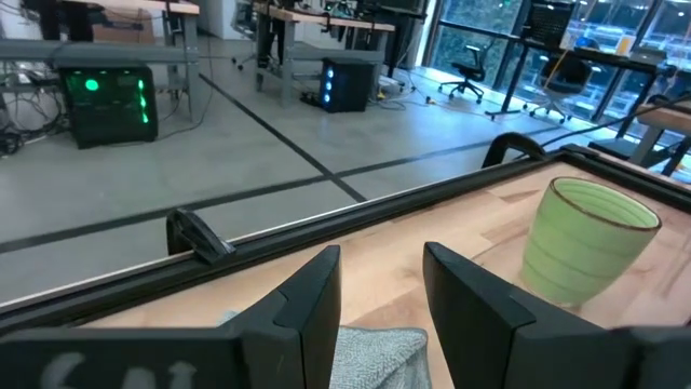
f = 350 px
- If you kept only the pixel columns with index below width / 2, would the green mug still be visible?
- No.
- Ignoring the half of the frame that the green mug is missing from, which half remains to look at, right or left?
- Right.
